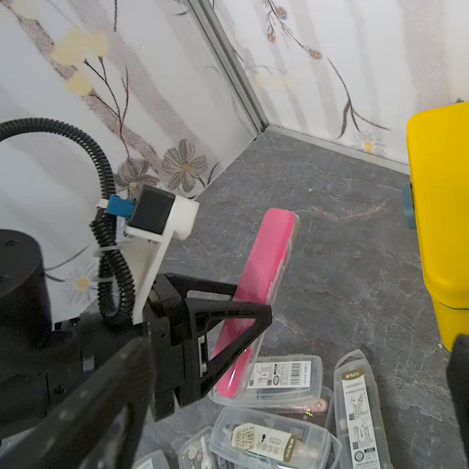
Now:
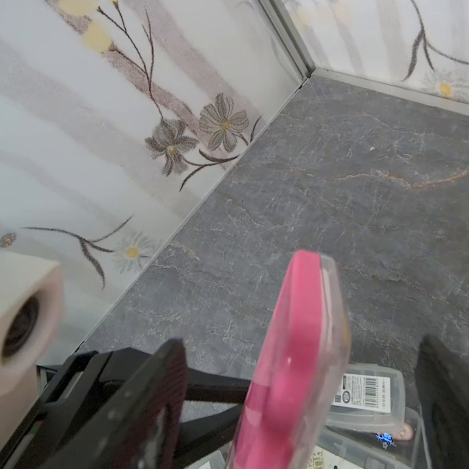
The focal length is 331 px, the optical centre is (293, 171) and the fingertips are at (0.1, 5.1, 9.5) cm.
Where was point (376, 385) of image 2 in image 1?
[300, 368]
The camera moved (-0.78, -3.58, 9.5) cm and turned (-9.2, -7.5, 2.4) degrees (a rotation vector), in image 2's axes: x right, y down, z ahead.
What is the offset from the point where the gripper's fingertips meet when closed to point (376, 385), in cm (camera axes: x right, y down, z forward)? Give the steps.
In image 1: (300, 368)
Lens distortion: small
Without the rotation = (300, 368) rotated by (9.2, 7.5, -2.4) degrees = (348, 302)
Shift in y = 302 - 385 = -83 px
Pixels from centre = 302 - 171 = 131 px
Depth = (focal length * move down - pixels from centre * move ahead) / shift = (331 * (-3.58) - 131 * 9.5) / (-83) = (-1184.98 - 1244.5) / (-83) = -2429.48 / (-83) = 29.3 cm
Right of the camera: about 7.3 cm
Down from the camera: about 17.7 cm
Offset = (right, down, depth) - fingertips = (7.3, 17.7, 29.3) - (0.1, 5.1, 9.5) = (7.2, 12.6, 19.8) cm
Is that point where the fingertips would close? no
